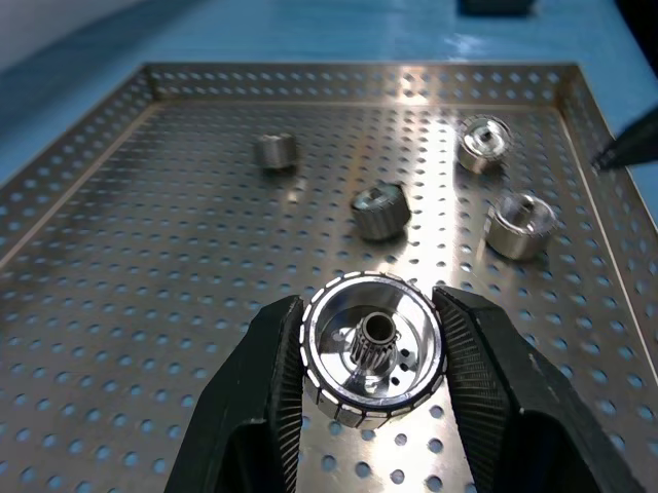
please estimate depth for the round shiny metal roller seen at column 371, row 339
(Unit: mm) A rough figure will do. Digits only.
Answer: 90
Determine whether the round shiny metal roller seen at column 371, row 339 is narrower than 50 millimetres. Answer yes or no.
Answer: Yes
